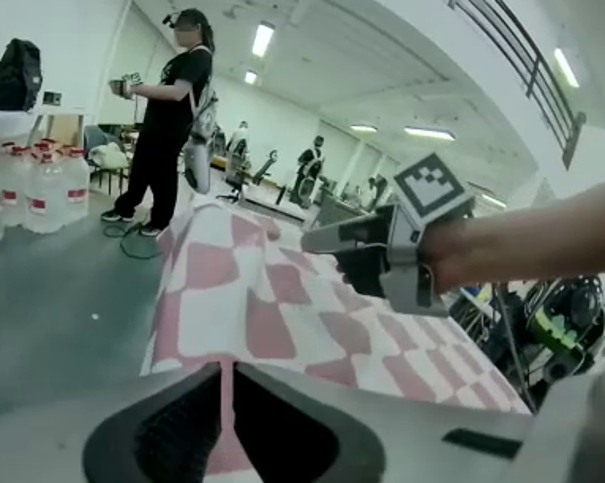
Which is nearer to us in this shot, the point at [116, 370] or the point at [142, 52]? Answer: The point at [116, 370].
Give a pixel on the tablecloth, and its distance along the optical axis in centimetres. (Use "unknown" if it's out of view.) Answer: [247, 294], 27 cm
